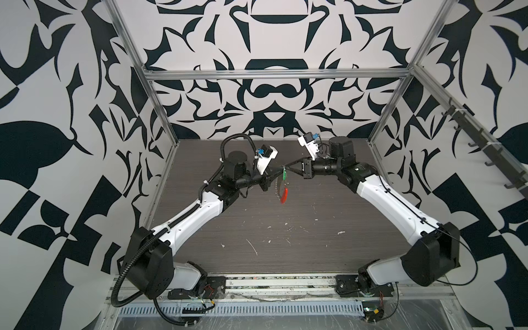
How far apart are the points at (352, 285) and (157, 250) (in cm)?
68.5
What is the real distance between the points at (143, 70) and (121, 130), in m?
0.301
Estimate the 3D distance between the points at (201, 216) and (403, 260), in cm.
48.2
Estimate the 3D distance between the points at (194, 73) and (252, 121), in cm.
38.8
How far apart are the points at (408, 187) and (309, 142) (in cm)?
62.8
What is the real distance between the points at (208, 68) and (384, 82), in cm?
84.5
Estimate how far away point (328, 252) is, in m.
0.843
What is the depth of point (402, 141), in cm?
102.2
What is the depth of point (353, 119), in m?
1.194
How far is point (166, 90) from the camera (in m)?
1.037
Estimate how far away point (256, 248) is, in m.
0.849
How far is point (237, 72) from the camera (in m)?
0.970
